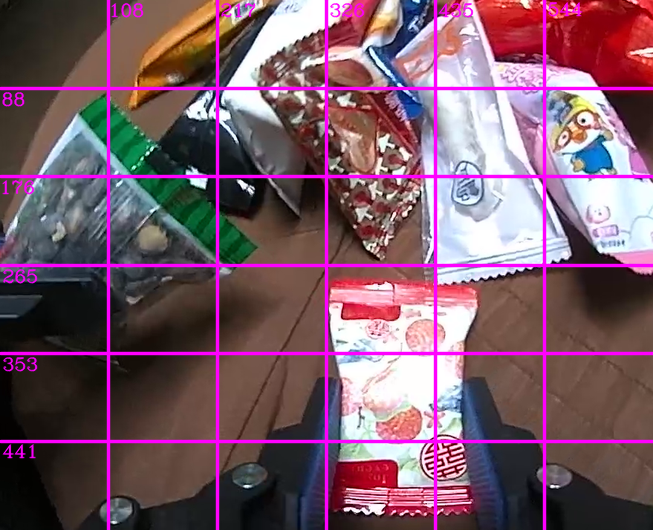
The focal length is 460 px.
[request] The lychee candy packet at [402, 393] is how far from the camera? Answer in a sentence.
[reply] Relative to the camera, the lychee candy packet at [402, 393] sits at a depth of 118 mm.
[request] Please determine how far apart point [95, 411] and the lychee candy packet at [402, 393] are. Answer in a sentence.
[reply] The distance of point [95, 411] from the lychee candy packet at [402, 393] is about 120 mm.
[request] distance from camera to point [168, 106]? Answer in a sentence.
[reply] From the viewpoint of this photo, point [168, 106] is 241 mm away.
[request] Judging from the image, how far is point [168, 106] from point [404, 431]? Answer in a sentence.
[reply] The distance separating point [168, 106] and point [404, 431] is roughly 216 mm.
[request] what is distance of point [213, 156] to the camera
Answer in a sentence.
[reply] Point [213, 156] lies at roughly 171 mm from the camera.
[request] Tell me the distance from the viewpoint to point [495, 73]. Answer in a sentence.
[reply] In this image, the depth of point [495, 73] is roughly 140 mm.
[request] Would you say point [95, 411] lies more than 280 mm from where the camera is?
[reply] No.
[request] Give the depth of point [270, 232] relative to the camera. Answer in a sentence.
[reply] The camera sees point [270, 232] at a depth of 170 mm.
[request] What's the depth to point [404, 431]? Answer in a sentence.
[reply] The z-distance from the camera to point [404, 431] is 114 mm.
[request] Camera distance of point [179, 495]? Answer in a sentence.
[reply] Looking through the camera, point [179, 495] is about 130 mm away.
